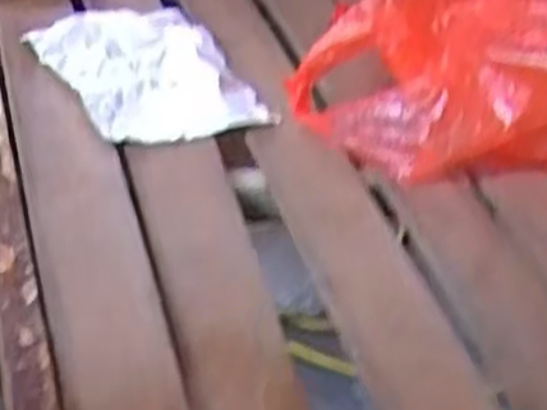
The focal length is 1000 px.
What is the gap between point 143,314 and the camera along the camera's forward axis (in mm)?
519

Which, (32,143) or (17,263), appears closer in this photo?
(17,263)

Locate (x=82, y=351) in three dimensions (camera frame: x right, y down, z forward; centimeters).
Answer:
(-9.5, 7.3, 49.1)

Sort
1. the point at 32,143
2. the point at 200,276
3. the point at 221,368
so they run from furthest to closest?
the point at 32,143, the point at 200,276, the point at 221,368

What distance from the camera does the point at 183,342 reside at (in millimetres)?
509

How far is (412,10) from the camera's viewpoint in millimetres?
692

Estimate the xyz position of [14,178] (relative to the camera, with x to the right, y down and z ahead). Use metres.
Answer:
(-0.152, -0.016, 0.580)

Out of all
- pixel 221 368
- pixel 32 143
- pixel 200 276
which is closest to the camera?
pixel 221 368

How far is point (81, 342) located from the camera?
497 mm

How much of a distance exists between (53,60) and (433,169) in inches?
10.44

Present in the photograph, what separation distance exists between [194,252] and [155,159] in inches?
3.35

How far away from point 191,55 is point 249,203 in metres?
0.125

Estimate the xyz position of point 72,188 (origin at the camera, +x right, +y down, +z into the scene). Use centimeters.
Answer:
(-12.0, -1.0, 59.4)

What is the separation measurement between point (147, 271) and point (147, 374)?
0.278 feet

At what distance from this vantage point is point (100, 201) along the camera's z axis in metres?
0.590

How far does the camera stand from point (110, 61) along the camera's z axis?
2.290 ft

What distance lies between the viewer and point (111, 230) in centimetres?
57.2

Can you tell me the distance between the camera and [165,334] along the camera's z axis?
0.514 metres

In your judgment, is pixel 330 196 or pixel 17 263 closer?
pixel 17 263

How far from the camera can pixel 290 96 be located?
67.8 centimetres

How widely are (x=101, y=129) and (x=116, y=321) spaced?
16.1 centimetres

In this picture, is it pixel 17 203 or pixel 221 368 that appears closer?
pixel 221 368

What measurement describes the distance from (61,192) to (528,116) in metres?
0.291
